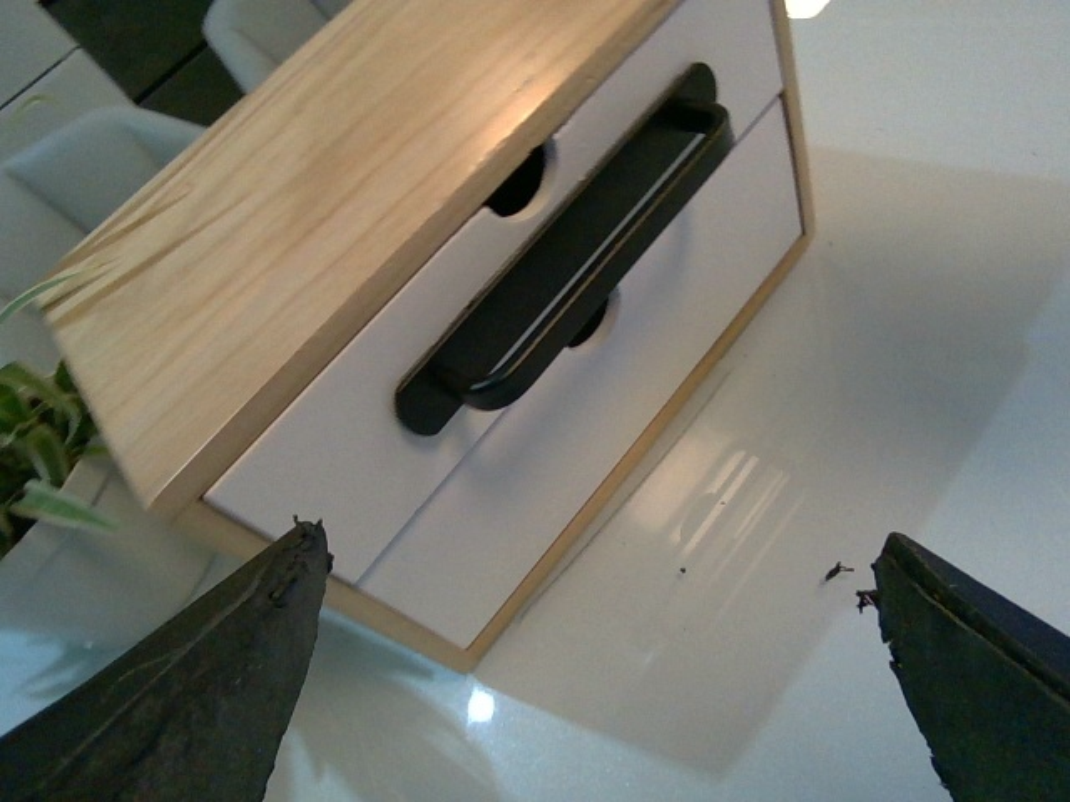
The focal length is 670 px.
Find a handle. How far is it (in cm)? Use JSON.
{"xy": [507, 338], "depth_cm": 24.1}
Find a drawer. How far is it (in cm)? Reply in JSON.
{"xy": [336, 460], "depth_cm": 23.6}
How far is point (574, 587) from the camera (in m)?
0.364
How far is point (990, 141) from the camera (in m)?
0.427
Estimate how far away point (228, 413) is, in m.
0.209
